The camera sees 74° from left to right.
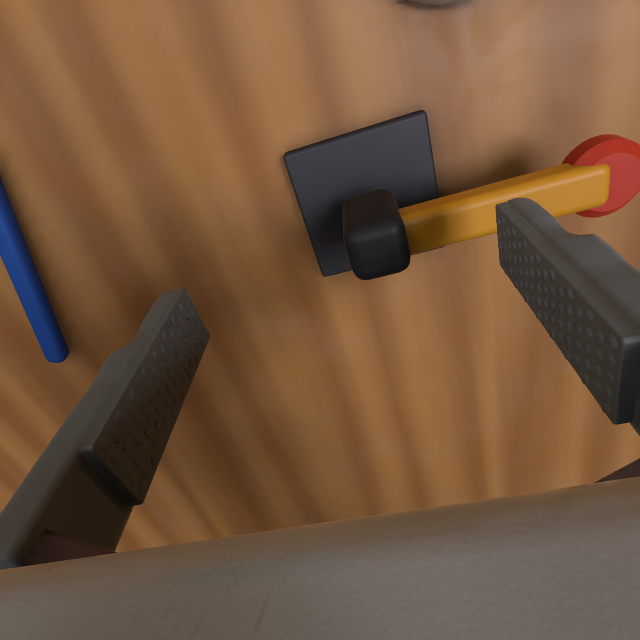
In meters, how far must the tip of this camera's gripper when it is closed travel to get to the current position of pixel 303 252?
0.10

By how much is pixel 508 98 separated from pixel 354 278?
116mm

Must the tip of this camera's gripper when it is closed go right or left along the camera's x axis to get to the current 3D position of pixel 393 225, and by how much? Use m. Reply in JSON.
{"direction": "right", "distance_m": 0.022}

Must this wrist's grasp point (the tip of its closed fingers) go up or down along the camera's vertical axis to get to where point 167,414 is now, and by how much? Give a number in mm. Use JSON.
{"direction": "down", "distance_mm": 41}

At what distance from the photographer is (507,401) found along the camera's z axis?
304 millimetres

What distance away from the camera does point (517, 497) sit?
4.5 cm

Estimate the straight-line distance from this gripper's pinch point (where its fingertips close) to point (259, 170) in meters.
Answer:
0.10

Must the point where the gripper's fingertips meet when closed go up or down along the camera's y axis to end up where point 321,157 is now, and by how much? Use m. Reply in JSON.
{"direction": "up", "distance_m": 0.064}

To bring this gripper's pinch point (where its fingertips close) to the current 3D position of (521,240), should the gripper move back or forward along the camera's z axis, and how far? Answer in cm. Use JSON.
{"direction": "back", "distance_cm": 3.4}

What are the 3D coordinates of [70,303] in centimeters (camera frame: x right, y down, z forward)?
(-15.6, -1.0, 26.7)

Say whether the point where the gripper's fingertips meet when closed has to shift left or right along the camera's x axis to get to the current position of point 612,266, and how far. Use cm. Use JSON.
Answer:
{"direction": "right", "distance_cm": 5.5}

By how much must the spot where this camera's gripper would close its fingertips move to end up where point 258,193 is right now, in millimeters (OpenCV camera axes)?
(-38, -52, 79)

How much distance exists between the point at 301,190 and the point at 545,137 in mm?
120

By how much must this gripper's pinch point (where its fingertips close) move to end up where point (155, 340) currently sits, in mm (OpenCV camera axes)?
(-54, 21, -21)

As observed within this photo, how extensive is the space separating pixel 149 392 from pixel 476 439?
27.8cm

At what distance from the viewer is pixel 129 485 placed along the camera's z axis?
101mm

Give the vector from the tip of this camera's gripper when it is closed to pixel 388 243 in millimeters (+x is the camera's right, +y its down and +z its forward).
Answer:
(21, -15, 21)

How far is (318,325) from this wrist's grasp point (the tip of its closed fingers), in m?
0.13

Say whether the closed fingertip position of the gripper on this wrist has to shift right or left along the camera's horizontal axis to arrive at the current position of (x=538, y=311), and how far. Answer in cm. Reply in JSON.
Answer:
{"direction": "right", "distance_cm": 5.1}

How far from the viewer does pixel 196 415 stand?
0.32 metres
